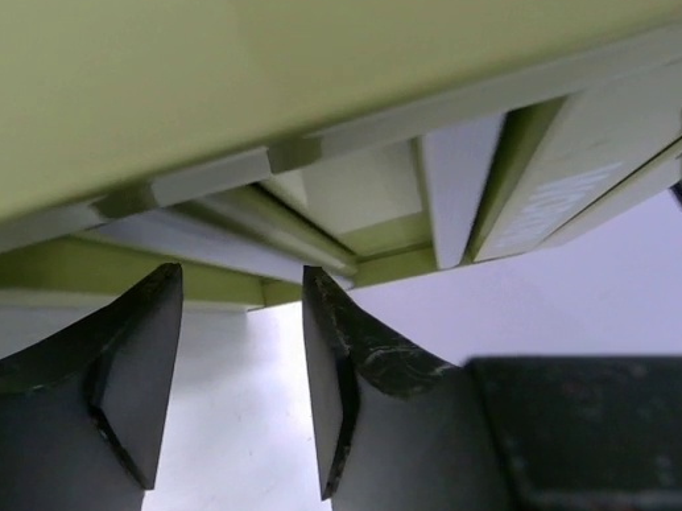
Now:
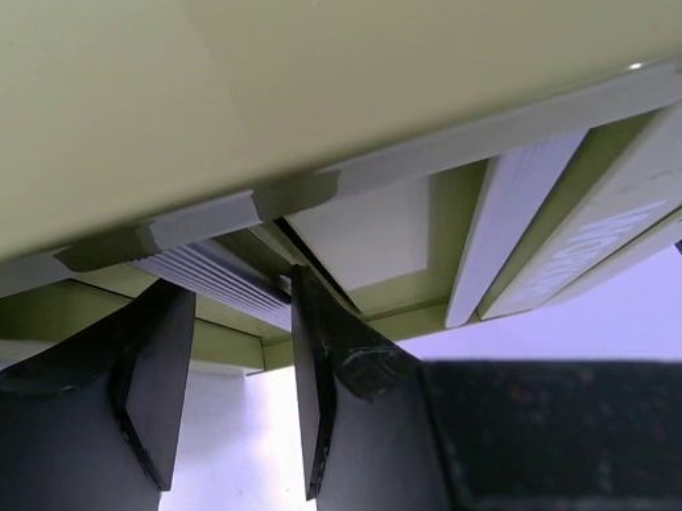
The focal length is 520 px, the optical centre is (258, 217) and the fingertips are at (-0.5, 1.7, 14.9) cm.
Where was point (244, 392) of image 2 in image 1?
[245, 327]
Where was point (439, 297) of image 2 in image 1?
[428, 241]
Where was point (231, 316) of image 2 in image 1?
[228, 263]
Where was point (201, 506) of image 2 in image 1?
[198, 432]
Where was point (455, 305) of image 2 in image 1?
[442, 249]
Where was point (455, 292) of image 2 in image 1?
[437, 238]
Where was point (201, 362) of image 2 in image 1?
[198, 302]
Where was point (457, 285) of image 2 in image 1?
[436, 232]
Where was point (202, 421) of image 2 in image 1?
[199, 354]
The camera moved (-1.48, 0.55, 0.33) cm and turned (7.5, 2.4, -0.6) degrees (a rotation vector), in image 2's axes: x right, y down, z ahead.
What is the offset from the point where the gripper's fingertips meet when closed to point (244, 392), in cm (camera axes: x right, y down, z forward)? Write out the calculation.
Match in image 1: (245, 327)
Lens distortion: small
Corrected for the turn = (245, 327) rotated by (-7.5, -2.4, 0.6) degrees = (221, 401)
Shift in x = 221 - 244 = -23 px
Pixels from centre = 221 - 258 = -37 px
Depth = (focal length × move right - pixels from centre × move ahead) / shift = (520 × (-1.48) - (-37) × 0.33) / (-23) = (-769.6 - (-12.21)) / (-23) = -757.39 / (-23) = 32.9 cm
Right of the camera = (x - centre x) × depth / focal length = (244 - 258) × 32.9 / 520 = -0.9 cm
Down from the camera = (y - centre y) × depth / focal length = (392 - 217) × 32.9 / 520 = 11.1 cm
From the fingertips = (right, down, depth) - fingertips = (-0.9, 11.1, 32.9) - (-0.5, 1.7, 14.9) = (-0.4, 9.4, 18.0) cm
Would the fingertips close on that exact spot? no
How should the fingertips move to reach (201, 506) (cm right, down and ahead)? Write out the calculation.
Match in image 1: (198, 432)
Lens distortion: small
Corrected for the turn = (198, 432) rotated by (-7.5, -2.4, 0.6) degrees = (168, 518)
Shift in x = 168 - 201 = -33 px
Pixels from centre = 168 - 258 = -90 px
Depth = (focal length × move right - pixels from centre × move ahead) / shift = (520 × (-1.48) - (-90) × 0.33) / (-33) = (-769.6 - (-29.7)) / (-33) = -739.9 / (-33) = 22.4 cm
Right of the camera ≈ -2.5 cm
Down from the camera ≈ 12.6 cm
From the fingertips = (right, down, depth) - fingertips = (-2.5, 12.6, 22.4) - (-0.5, 1.7, 14.9) = (-2.0, 10.9, 7.5) cm
Would the fingertips close on that exact spot? no
